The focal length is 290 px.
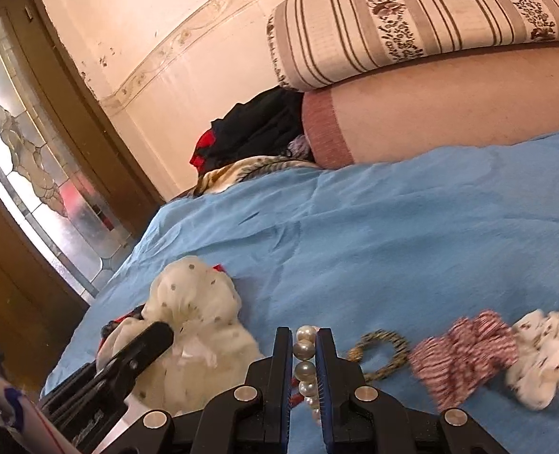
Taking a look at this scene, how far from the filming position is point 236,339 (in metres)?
0.17

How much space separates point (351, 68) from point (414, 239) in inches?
14.01

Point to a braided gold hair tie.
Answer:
(381,353)

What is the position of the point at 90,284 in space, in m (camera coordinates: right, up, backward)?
(-0.748, -0.203, -0.962)

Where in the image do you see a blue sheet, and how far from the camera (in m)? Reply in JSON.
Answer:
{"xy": [448, 227], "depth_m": 0.300}

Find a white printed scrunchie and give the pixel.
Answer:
(553, 355)

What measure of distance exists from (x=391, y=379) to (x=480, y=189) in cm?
27.4

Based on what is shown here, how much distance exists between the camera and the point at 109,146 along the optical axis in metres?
1.10

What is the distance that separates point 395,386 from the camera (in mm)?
194

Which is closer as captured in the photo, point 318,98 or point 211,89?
point 318,98

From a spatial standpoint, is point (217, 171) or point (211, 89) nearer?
point (217, 171)

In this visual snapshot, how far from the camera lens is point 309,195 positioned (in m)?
0.56

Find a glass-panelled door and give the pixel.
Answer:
(19,146)

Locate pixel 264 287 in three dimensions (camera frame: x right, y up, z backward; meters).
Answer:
(-0.021, -0.080, -0.387)

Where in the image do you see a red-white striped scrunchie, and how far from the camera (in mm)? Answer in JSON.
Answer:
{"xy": [467, 360], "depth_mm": 148}

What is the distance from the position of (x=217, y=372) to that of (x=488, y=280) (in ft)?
0.81

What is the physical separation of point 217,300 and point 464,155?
0.45 m

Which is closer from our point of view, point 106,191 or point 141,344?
point 141,344

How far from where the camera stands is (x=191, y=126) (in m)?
1.09

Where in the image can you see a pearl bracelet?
(305, 360)

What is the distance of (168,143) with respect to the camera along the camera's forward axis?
1195 mm

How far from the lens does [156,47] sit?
35.31 inches

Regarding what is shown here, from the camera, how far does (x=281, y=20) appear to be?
1.794 feet
